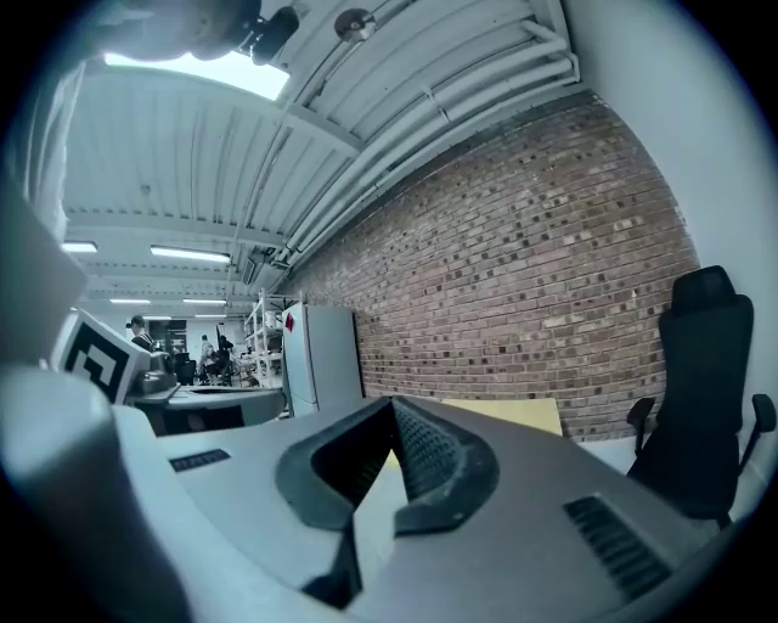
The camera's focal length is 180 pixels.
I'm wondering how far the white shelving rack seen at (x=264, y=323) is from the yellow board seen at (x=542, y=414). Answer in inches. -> 114.1 in
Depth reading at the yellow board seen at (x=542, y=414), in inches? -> 21.9 in
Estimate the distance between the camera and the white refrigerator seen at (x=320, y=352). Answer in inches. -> 59.6 in
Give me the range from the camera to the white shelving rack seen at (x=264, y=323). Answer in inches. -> 87.5 in
